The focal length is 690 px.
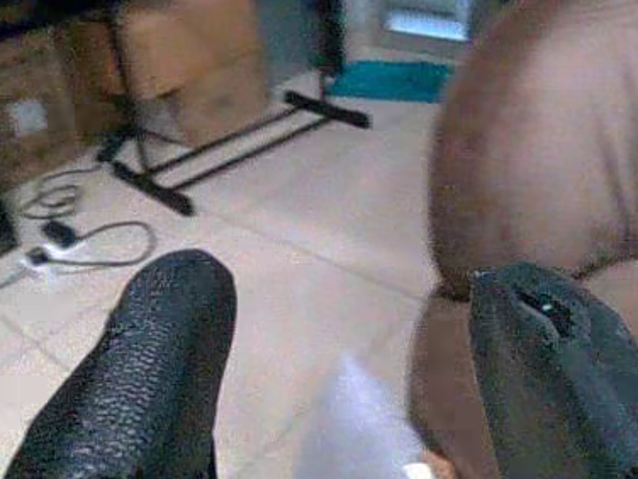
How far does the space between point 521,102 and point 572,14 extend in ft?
0.445

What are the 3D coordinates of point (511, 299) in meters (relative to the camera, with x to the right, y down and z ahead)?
(0.023, 0.007, 0.085)

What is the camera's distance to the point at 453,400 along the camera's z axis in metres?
0.706

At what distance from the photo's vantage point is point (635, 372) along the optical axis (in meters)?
0.069

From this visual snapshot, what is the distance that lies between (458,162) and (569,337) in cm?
68.5

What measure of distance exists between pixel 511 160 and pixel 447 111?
8.9cm

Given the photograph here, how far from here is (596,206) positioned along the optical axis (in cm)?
80.3

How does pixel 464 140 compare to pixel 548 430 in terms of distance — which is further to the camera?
pixel 464 140

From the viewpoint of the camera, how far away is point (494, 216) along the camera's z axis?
74.1cm

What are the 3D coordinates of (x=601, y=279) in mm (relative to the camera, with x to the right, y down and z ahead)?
(337, 48, 831)

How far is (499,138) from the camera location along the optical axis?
2.395 ft

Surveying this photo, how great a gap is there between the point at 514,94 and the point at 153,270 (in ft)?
2.294

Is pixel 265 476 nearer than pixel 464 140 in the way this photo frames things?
No

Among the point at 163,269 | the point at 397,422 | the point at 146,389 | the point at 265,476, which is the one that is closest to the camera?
the point at 146,389

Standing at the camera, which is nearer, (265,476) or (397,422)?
(397,422)

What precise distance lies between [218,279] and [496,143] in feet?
2.225

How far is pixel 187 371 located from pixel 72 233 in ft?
5.264

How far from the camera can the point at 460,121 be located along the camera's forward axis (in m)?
0.746

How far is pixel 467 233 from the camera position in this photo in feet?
2.483

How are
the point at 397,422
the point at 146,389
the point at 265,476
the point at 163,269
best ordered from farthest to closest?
the point at 265,476 → the point at 397,422 → the point at 163,269 → the point at 146,389

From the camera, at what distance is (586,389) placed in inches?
2.67

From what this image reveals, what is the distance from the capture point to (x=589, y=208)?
2.614 ft

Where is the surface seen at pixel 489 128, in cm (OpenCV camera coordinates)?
(18.0, -11.7, 73.2)
